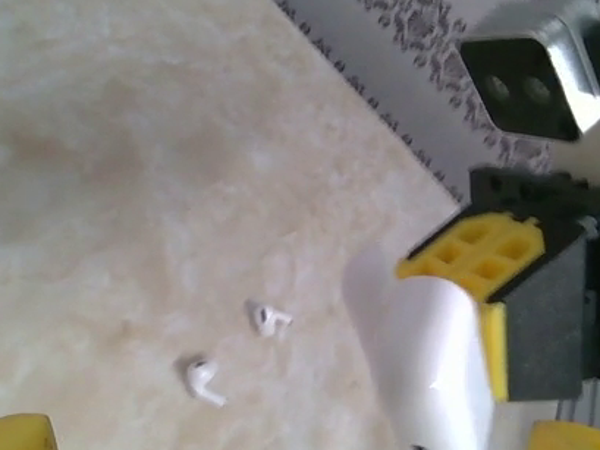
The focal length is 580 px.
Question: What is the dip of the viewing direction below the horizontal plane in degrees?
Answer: 43

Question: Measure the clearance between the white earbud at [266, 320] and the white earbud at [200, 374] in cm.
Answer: 5

